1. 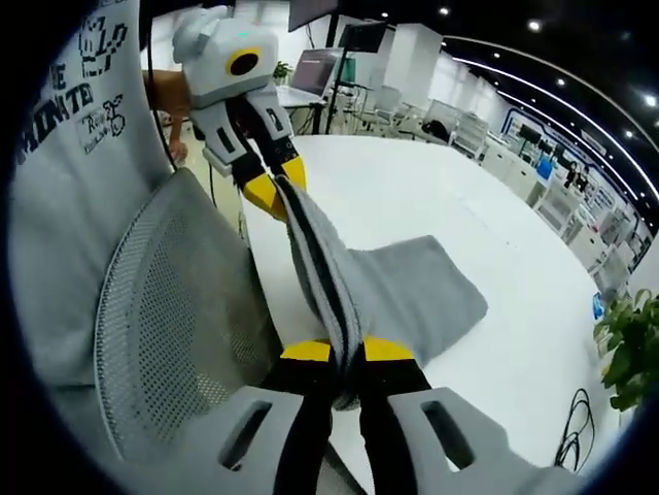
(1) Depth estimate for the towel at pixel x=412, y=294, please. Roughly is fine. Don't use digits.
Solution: thirty-one centimetres
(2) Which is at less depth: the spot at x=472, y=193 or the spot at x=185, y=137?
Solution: the spot at x=472, y=193
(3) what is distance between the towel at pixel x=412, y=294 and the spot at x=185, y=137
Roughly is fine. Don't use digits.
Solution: four hundred two centimetres
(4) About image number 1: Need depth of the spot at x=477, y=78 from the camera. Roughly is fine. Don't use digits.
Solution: four hundred two centimetres
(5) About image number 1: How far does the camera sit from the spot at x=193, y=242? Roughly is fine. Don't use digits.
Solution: nineteen centimetres
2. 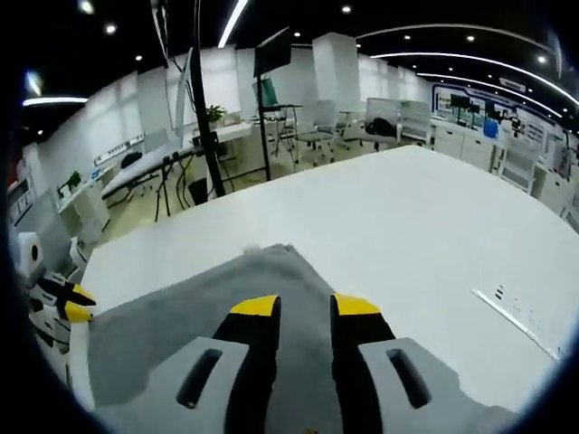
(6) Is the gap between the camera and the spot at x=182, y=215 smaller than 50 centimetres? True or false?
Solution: true
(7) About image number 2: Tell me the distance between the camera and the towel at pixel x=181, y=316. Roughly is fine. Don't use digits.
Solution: sixteen centimetres
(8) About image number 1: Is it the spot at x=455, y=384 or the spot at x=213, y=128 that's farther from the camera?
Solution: the spot at x=455, y=384
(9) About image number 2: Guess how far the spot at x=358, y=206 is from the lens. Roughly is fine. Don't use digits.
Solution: thirty-two centimetres
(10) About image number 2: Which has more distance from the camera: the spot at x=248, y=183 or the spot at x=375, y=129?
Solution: the spot at x=248, y=183
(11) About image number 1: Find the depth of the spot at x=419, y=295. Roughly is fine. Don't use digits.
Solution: thirty-one centimetres
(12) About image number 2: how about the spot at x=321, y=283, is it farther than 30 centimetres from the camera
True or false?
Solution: false
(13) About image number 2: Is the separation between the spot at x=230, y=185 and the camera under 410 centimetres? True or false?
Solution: true
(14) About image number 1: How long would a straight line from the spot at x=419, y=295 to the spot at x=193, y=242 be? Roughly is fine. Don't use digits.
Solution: thirty-one centimetres
